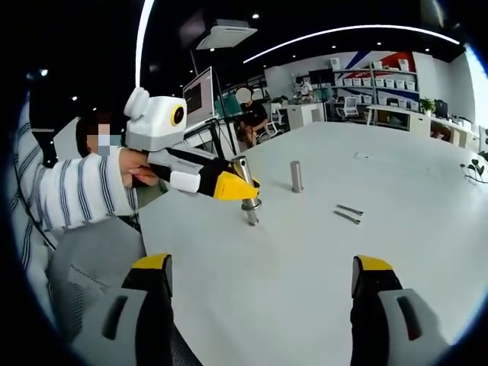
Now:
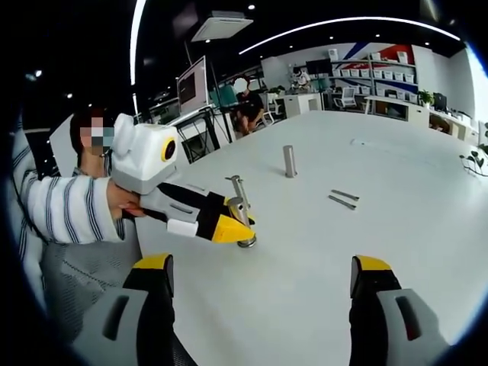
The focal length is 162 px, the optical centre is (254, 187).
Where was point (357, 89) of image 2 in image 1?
[359, 98]
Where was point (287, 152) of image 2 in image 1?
[294, 168]
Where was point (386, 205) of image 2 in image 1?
[388, 219]
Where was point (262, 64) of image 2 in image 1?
[265, 73]
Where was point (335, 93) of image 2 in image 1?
[337, 102]
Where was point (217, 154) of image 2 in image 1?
hidden
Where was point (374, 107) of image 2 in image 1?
[376, 116]
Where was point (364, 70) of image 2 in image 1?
[365, 79]
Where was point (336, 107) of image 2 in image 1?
[338, 117]
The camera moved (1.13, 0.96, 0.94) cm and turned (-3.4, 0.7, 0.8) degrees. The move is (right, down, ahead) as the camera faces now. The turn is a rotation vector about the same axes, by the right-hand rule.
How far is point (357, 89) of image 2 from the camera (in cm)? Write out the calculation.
Same point in image 1: (359, 98)
Lens distortion: too large to triangulate
Depth ≈ 345.3 cm
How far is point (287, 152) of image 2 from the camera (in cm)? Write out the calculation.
Same point in image 1: (294, 168)
Lens distortion: small
With the camera's turn undone = (294, 168) rotated by (3.4, -0.7, -0.8) degrees = (292, 158)
Shift in y = 158 - 152 = 6 px, too small to triangulate
Depth ≈ 30.1 cm
